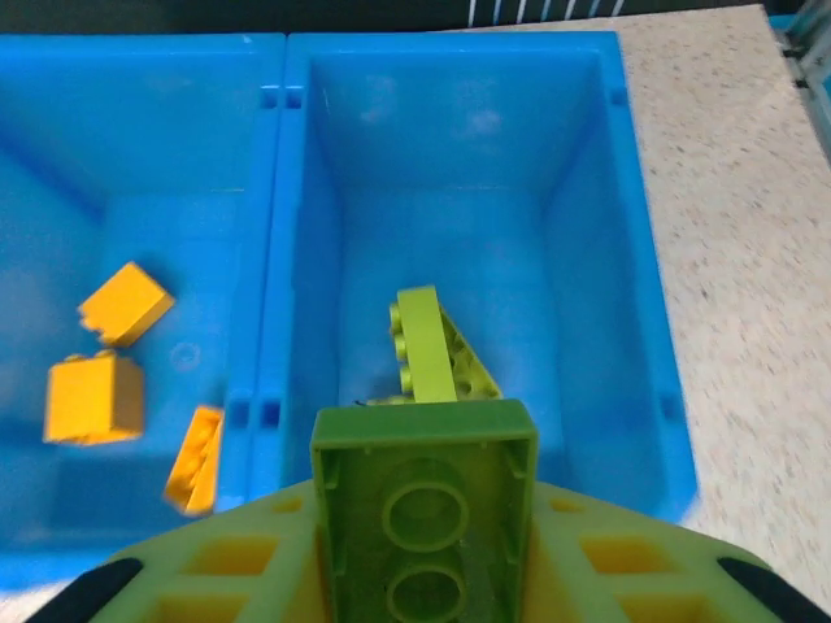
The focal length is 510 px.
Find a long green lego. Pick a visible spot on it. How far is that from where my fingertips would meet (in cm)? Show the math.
Where the fingertips would meet: at (425, 505), depth ≈ 9.3 cm
Long green lego: at (425, 486), depth ≈ 7.3 cm
Forward = object depth - fingertip depth = 7.3 - 9.3 = -2.0 cm
Right of the fingertips ≈ 0.0 cm
Down from the fingertips ≈ -1.0 cm
Total distance = √(forward² + right² + down²) = √((-2.0)² + 0.0² + (-1.0)²) = 2.2 cm
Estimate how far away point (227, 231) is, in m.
0.318
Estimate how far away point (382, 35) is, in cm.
23.4
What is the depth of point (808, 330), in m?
0.306
